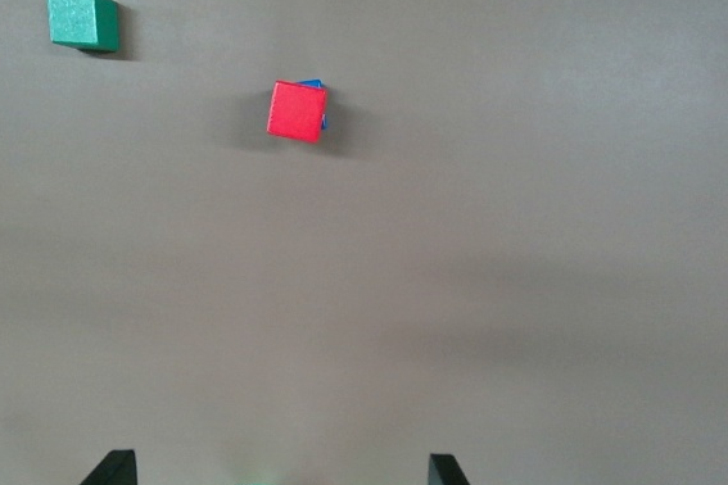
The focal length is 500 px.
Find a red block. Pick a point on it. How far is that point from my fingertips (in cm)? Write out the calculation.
Where the fingertips would meet: pixel (287, 466), depth ≈ 16.4 cm
Red block: pixel (298, 104), depth ≈ 46.5 cm
Forward = object depth − fingertip depth = 46.5 − 16.4 = 30.1 cm
Right of the fingertips ≈ -1.0 cm
Down from the fingertips ≈ -23.0 cm
Total distance = √(forward² + right² + down²) = √(30.1² + (-1.0)² + (-23.0)²) = 37.9 cm
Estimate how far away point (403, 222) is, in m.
0.594
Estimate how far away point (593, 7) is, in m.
0.516
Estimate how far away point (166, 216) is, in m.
0.600
